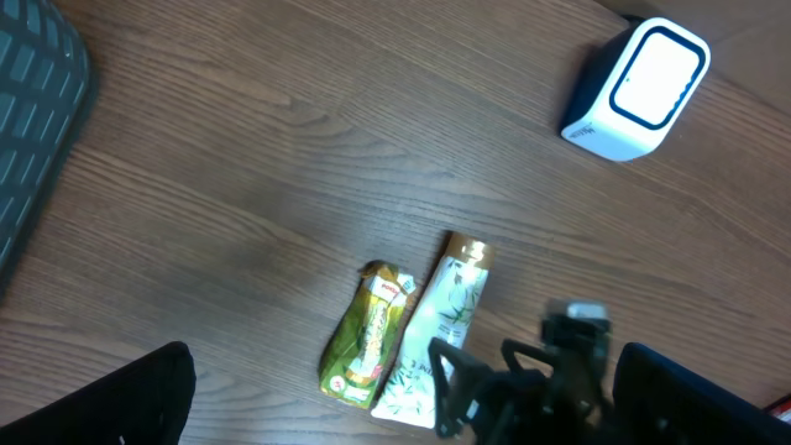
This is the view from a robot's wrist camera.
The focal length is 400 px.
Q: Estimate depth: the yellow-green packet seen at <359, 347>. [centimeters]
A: 37.9 cm
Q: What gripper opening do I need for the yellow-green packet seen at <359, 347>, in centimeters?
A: 5.4 cm
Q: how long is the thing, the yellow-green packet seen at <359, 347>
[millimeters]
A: 137 mm
